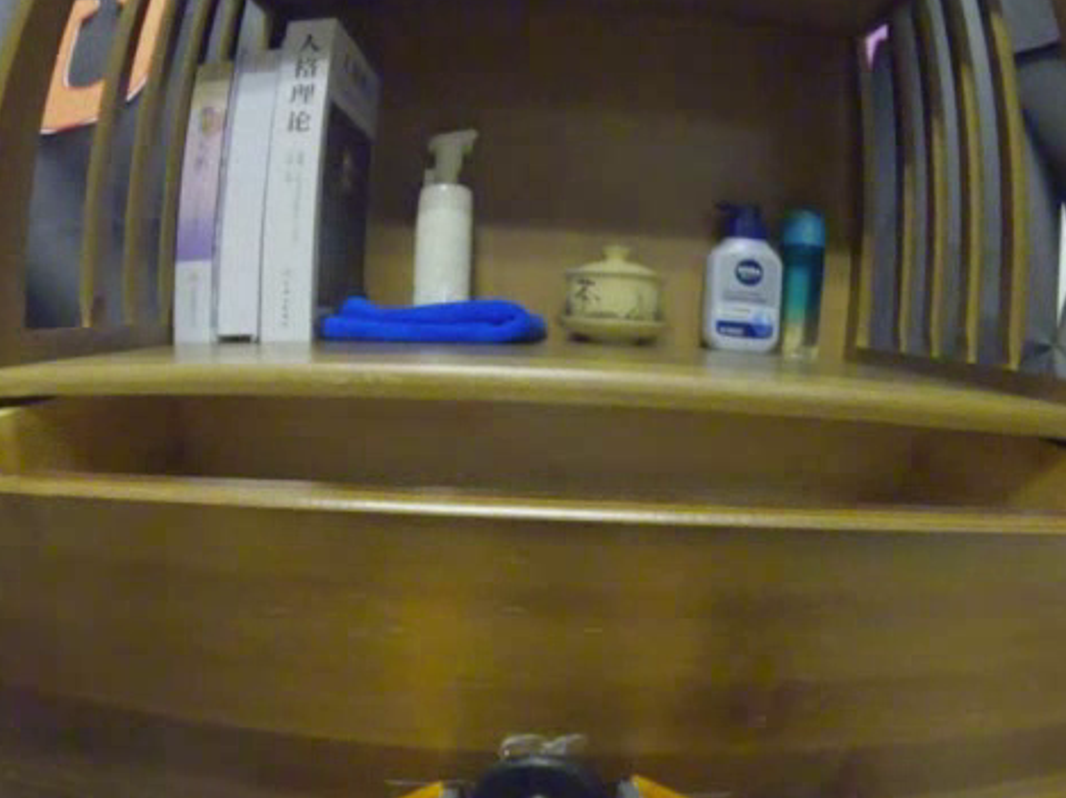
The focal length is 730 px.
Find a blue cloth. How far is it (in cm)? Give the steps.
Location: (444, 323)
Opposite edges: (326, 319), (544, 323)
Size in pixels = sqrt((544 - 326)^2 + (323 - 319)^2) = 218 px
Real size ≈ 14.4 cm
Depth = focal length * real size / size in pixels = 730 * 14.4 / 218 = 48.2 cm
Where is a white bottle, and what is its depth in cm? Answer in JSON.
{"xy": [746, 267], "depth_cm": 53.8}
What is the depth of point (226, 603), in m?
0.130
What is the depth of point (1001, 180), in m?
0.329
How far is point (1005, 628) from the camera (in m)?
0.136
